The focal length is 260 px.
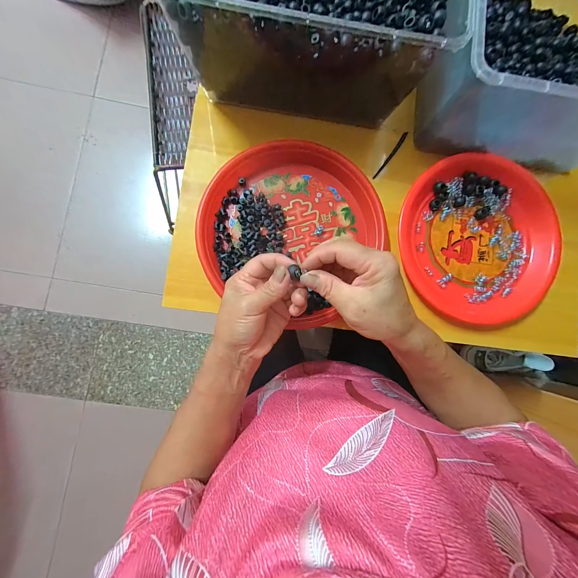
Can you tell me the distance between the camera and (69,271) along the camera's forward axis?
837 mm

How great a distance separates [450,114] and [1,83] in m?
1.492

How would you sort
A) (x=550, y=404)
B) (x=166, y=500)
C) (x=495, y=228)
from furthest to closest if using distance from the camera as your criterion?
(x=550, y=404) > (x=495, y=228) > (x=166, y=500)

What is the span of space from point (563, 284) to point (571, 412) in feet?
1.080

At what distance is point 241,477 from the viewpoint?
0.649 ft

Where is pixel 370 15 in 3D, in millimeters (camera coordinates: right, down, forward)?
(92, -306, 291)

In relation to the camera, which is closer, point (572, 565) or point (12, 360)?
point (572, 565)

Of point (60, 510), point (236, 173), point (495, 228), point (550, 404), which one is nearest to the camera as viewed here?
point (236, 173)

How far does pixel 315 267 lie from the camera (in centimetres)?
23.0

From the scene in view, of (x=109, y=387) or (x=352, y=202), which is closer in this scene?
(x=352, y=202)

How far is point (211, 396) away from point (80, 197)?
0.913 meters

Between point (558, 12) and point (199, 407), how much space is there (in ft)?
2.570

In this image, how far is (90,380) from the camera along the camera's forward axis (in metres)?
0.815

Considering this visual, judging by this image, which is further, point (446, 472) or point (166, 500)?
point (166, 500)

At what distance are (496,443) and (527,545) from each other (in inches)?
4.62

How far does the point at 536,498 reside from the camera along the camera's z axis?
0.566 ft

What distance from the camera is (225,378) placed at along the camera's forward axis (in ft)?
0.869

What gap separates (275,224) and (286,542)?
0.307m

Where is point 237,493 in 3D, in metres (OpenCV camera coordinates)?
(-0.038, 0.149, 0.189)

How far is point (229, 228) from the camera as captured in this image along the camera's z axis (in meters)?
0.349

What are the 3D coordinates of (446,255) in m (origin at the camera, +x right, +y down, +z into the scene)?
(0.224, -0.047, 0.368)

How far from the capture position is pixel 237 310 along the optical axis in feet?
0.791

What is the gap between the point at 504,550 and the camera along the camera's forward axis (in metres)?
0.144
